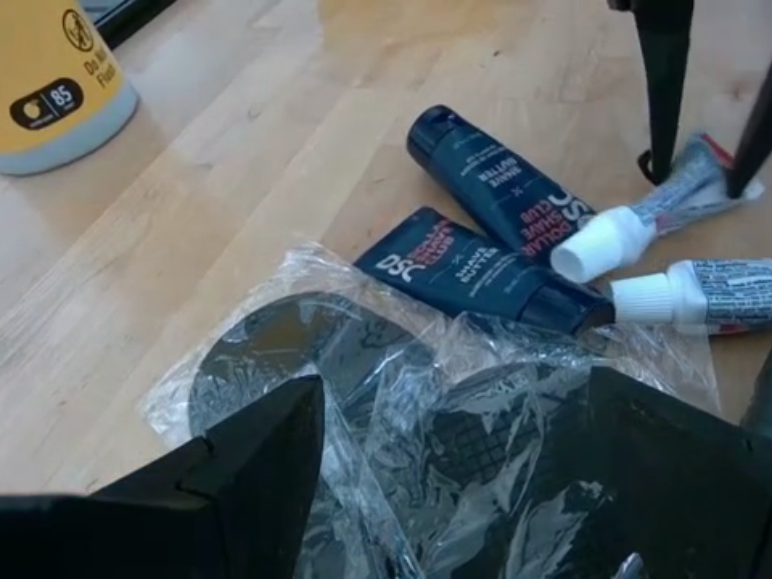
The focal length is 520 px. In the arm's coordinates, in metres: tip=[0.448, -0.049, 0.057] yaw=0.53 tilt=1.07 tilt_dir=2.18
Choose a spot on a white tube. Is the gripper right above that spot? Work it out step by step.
White tube: pixel (727, 296)
Where the gripper would land: (463, 455)
Gap right in the picture ≈ 0.084 m
Gap up in the picture ≈ 0.046 m
Picture right, in the arm's axes = (cos(yaw), sin(yaw)) = (cos(0.53), sin(0.53)) = (0.863, 0.506)
Picture up, in the arm's axes = (-sin(yaw), cos(yaw)) = (-0.506, 0.863)
Move = gap right × picture right + gap up × picture up = 0.084 × (0.863, 0.506) + 0.046 × (-0.506, 0.863) = (0.049, 0.082) m
Target = tip + move = (0.448, -0.049) + (0.049, 0.082) = (0.497, 0.033) m
Distance to move = √(0.049² + 0.082²) = 0.096 m
Lined up (within 0.02 m)? 0.096 ≥ 0.02, so no
